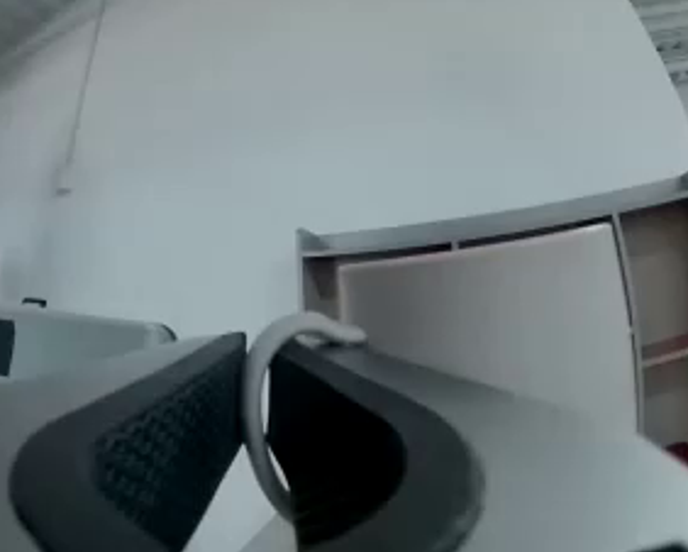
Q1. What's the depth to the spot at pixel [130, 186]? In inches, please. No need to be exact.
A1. 41 in.

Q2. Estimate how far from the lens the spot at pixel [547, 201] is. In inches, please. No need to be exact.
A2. 31 in.

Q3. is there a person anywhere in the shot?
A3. No, there's nobody in view.

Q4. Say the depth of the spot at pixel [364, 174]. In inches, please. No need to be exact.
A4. 35 in.

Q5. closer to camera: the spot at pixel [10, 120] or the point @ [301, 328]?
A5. The point @ [301, 328].

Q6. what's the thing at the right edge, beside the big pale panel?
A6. It's a shelving unit with open compartments.

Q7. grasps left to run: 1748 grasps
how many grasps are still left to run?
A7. There are 1748 grasps left to run.

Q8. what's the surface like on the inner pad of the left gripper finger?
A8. dark, bumpy grid-like texture

